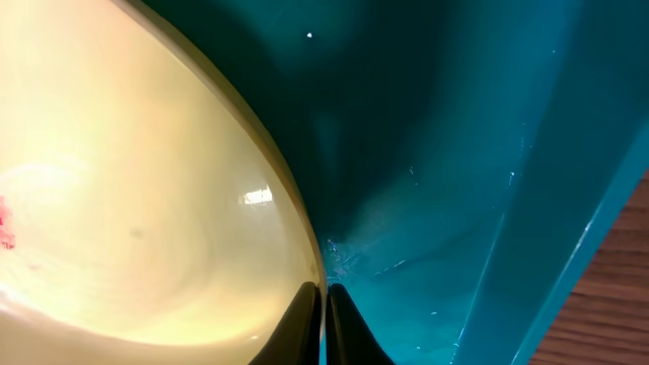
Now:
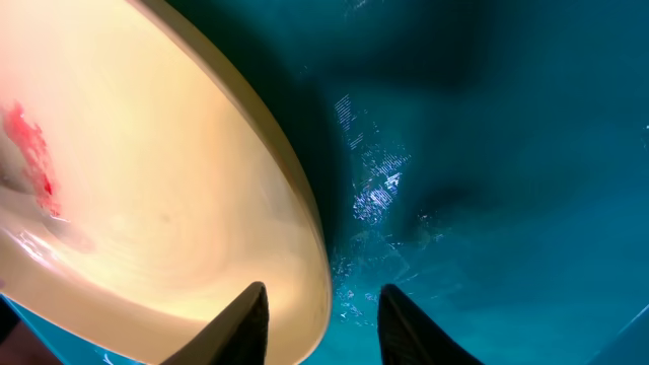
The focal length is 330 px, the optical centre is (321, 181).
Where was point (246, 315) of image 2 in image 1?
on the gripper
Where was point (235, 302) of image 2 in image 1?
on the gripper
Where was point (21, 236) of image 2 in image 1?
out of view
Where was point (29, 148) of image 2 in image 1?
out of view
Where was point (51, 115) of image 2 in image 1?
out of view
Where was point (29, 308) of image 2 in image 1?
out of view
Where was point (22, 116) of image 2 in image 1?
out of view
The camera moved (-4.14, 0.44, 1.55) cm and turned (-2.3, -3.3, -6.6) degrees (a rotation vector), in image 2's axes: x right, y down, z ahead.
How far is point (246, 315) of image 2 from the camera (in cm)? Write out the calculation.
Same point in image 1: it moves with the camera, so can't triangulate
Estimated depth ≈ 7.2 cm
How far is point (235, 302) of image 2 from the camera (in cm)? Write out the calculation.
Same point in image 1: it moves with the camera, so can't triangulate
Estimated depth ≈ 7.8 cm
